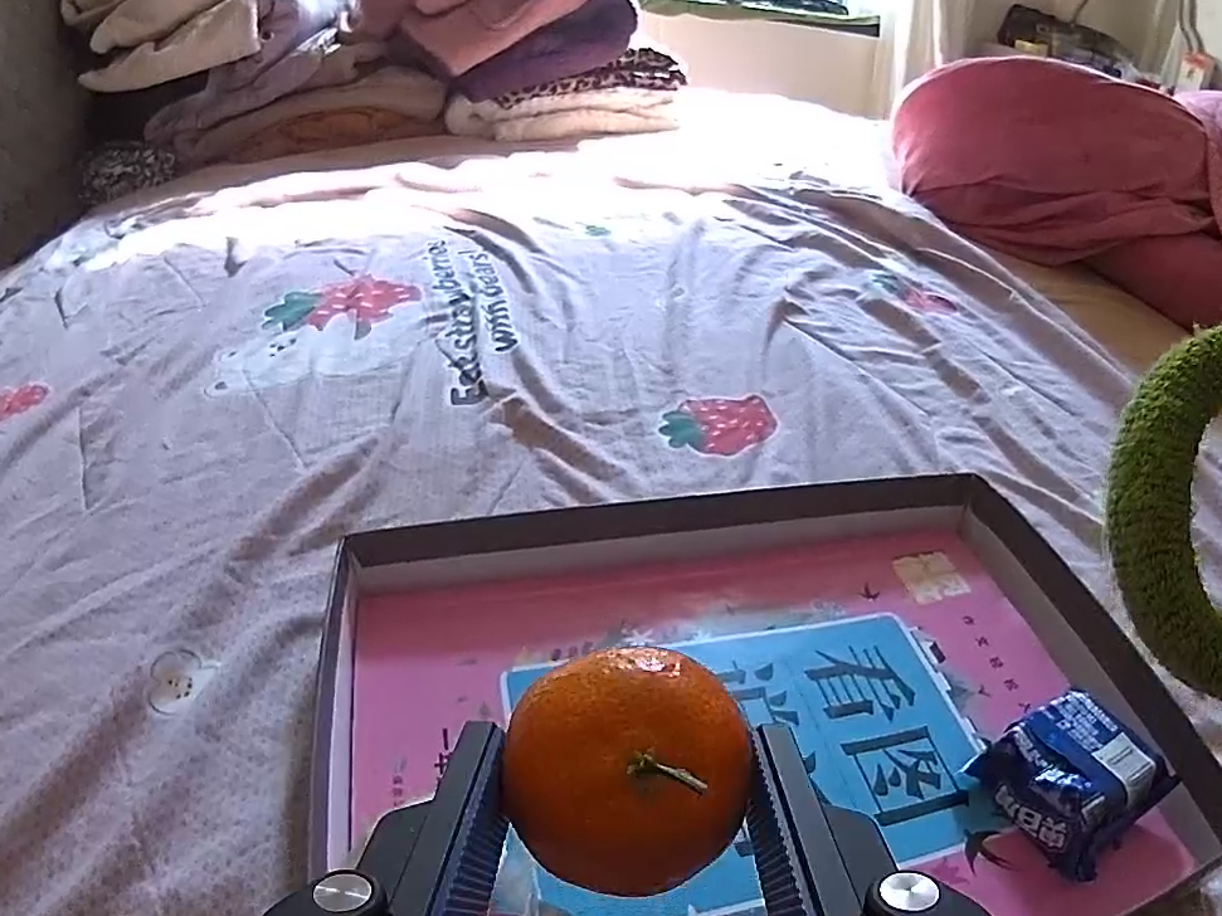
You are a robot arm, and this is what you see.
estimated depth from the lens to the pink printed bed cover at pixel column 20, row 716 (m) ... 0.238
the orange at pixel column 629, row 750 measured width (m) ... 0.036
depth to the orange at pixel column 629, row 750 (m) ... 0.103
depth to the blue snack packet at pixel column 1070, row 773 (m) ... 0.223
